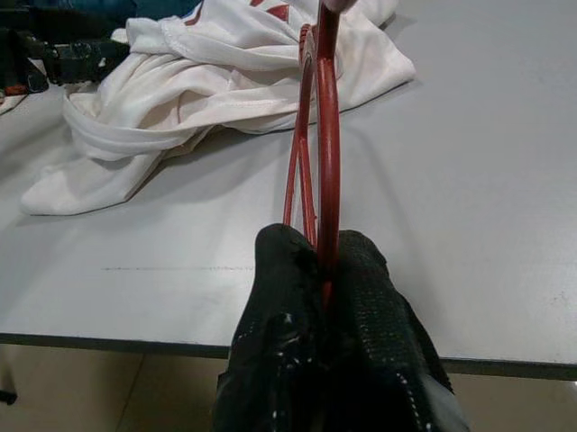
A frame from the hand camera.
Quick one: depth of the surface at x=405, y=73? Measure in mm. 251 mm
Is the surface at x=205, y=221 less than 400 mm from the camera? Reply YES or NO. YES
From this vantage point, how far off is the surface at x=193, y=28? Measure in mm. 247 mm
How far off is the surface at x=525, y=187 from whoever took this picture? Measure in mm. 183 mm
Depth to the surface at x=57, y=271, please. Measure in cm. 22.4 cm
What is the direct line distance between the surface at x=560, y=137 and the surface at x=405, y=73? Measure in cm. 10.3 cm
